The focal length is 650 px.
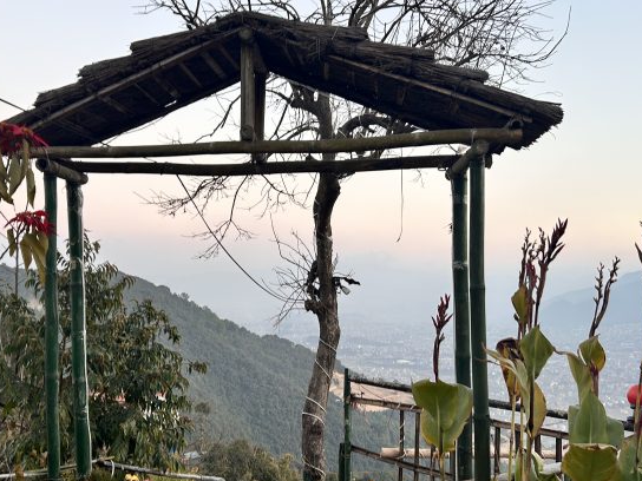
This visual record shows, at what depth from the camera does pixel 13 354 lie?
25.4ft

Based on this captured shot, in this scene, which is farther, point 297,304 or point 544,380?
point 297,304

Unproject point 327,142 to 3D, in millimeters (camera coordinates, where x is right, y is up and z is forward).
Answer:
(27, 448, 2952)

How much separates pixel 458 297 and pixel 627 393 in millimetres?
856

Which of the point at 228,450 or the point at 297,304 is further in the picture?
the point at 228,450

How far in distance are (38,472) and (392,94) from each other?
2.60 metres

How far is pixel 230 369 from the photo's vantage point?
25788 millimetres

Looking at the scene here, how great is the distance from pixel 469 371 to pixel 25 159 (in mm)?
2051

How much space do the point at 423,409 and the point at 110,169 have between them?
2.12 metres

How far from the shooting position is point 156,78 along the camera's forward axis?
126 inches

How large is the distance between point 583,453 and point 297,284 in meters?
5.58

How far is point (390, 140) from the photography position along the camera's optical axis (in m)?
2.93

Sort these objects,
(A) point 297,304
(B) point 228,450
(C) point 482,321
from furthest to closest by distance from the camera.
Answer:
(B) point 228,450
(A) point 297,304
(C) point 482,321

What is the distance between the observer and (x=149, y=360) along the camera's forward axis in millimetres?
8145

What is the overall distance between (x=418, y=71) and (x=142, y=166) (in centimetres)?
155

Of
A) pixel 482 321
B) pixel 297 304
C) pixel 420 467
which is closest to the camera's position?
pixel 482 321

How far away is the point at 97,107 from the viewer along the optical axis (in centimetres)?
328

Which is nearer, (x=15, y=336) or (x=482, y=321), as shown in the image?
(x=482, y=321)

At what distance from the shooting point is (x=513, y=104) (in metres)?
2.75

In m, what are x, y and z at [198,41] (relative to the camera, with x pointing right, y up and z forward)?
(-0.59, 0.95, 3.06)

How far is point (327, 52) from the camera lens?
118 inches

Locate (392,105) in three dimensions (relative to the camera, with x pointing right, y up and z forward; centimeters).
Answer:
(34, 65, 316)

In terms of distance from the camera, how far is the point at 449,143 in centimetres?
285
